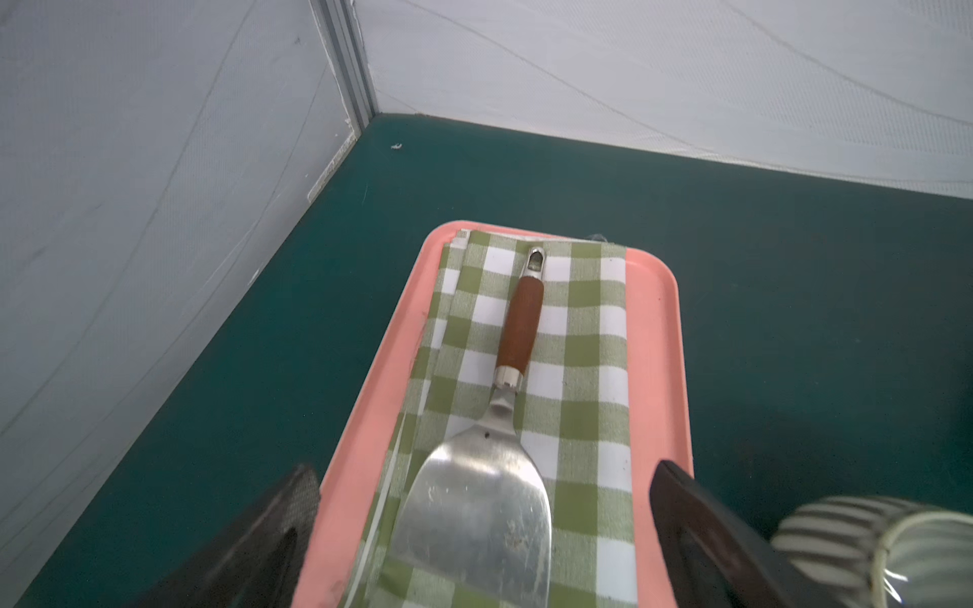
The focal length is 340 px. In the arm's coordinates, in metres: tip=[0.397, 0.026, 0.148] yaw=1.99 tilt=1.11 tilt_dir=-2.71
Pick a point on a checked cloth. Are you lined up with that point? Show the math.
Checked cloth: at (572, 400)
Where the gripper would land if lowered straight down: (486, 525)
Gap right in the image ≈ 0.058 m
Gap up in the image ≈ 0.066 m
Image right, in the arm's axes = (cos(yaw), sin(yaw)) = (cos(1.99), sin(1.99)) = (-0.407, 0.913)
Image up, in the arm's axes = (-sin(yaw), cos(yaw)) = (-0.913, -0.407)
Move = gap right × image right + gap up × image up = 0.058 × (-0.407, 0.913) + 0.066 × (-0.913, -0.407) = (-0.084, 0.026) m
Target = tip + move = (0.397, 0.026) + (-0.084, 0.026) = (0.313, 0.052) m
Length of the move = √((-0.084)² + 0.026²) = 0.088 m
Lined up (within 0.02 m)? 0.088 ≥ 0.02, so no
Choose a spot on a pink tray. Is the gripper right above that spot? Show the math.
Pink tray: at (657, 374)
Where the gripper would land if lowered straight down: (486, 525)
Gap right in the image ≈ 0.126 m
Gap up in the image ≈ 0.088 m
Image right, in the arm's axes = (cos(yaw), sin(yaw)) = (cos(1.99), sin(1.99)) = (-0.407, 0.913)
Image up, in the arm's axes = (-sin(yaw), cos(yaw)) = (-0.913, -0.407)
Move = gap right × image right + gap up × image up = 0.126 × (-0.407, 0.913) + 0.088 × (-0.913, -0.407) = (-0.132, 0.079) m
Target = tip + move = (0.397, 0.026) + (-0.132, 0.079) = (0.265, 0.105) m
Length of the move = √((-0.132)² + 0.079²) = 0.154 m
Lined up (within 0.02 m)? 0.154 ≥ 0.02, so no
